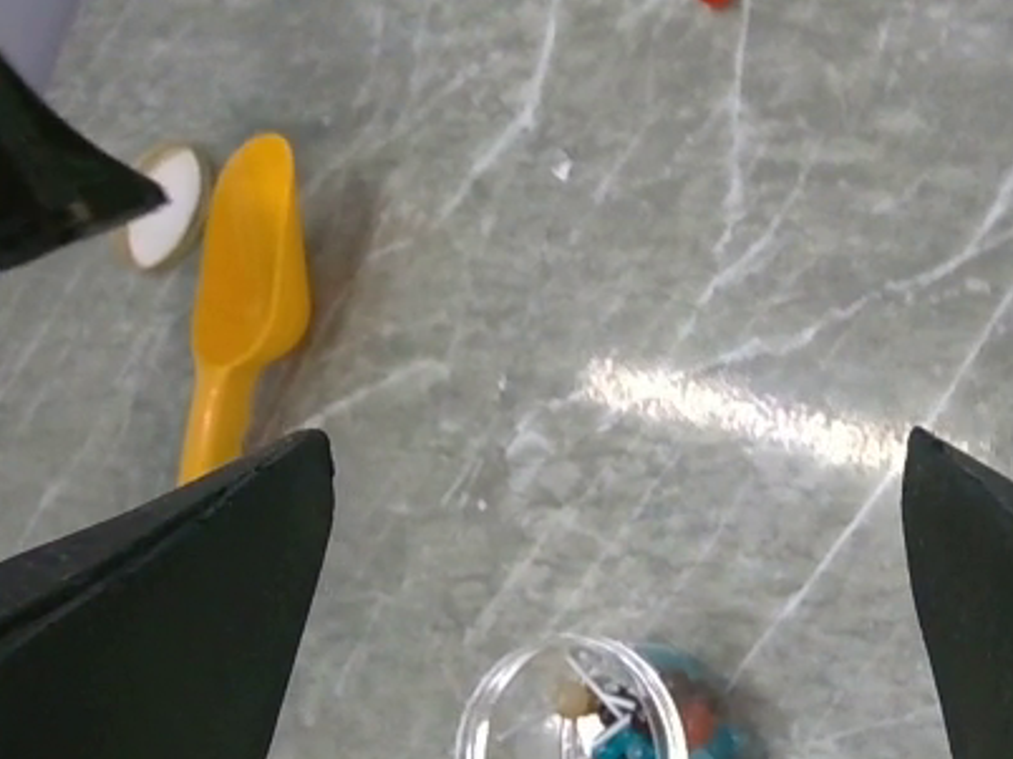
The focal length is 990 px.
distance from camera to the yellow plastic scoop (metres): 0.50
